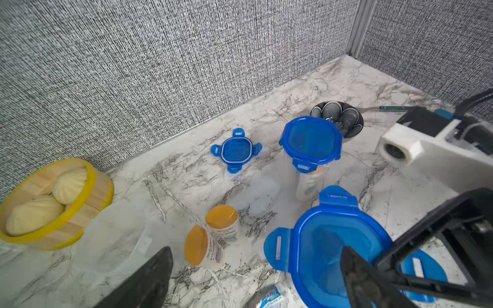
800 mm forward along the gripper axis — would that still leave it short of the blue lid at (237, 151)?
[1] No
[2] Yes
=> [1]
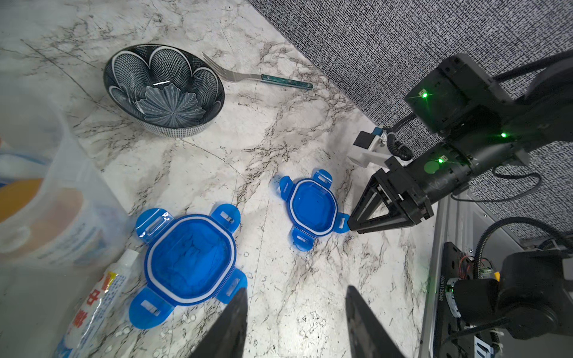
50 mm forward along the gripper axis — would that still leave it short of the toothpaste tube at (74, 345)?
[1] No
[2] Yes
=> [1]
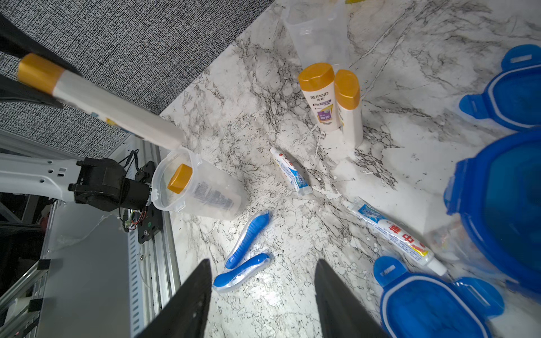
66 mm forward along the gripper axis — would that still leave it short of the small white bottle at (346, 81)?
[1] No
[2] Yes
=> [2]
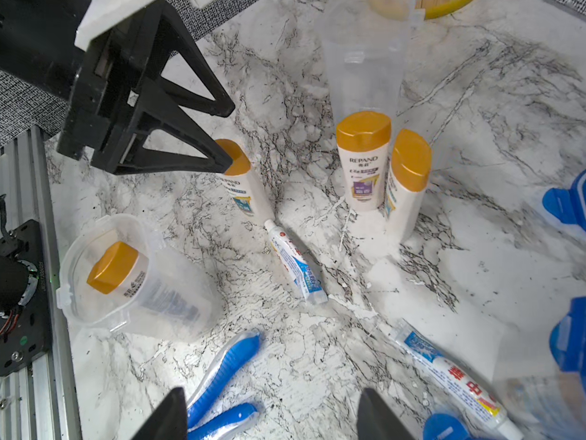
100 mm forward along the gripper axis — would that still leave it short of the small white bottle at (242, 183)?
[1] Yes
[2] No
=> [1]
